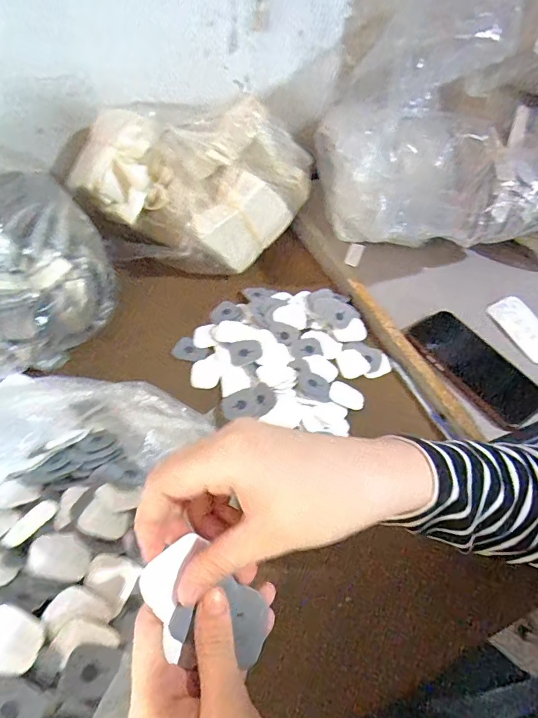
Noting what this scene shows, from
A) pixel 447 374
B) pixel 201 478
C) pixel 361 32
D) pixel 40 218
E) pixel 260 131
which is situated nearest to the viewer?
pixel 201 478

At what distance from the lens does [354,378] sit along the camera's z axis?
1.658 feet

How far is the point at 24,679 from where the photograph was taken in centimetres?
26.8

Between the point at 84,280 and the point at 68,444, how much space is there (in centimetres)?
16.4

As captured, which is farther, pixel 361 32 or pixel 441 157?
pixel 361 32

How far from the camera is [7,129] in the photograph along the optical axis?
56.7 centimetres

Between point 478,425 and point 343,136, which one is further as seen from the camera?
point 343,136

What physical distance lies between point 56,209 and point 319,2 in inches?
18.41

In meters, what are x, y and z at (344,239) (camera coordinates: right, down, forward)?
(0.113, -0.178, 0.643)

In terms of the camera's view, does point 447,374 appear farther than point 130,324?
No

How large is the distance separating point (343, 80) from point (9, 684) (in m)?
0.84

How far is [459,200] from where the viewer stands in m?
0.50

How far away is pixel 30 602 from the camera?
284mm

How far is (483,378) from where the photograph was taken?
19.59 inches

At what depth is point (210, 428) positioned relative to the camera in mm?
375

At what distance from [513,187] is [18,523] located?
59.4 cm

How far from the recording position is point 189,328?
0.59 m

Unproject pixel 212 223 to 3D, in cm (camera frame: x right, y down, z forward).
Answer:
(-7.1, -17.1, 54.4)

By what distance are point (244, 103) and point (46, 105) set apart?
0.864 ft

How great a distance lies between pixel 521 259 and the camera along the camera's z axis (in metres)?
0.64

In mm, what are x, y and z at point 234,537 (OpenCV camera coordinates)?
(-17, 89, 214)

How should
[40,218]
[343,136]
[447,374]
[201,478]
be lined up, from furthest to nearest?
1. [343,136]
2. [447,374]
3. [40,218]
4. [201,478]

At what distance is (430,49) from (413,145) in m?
0.11
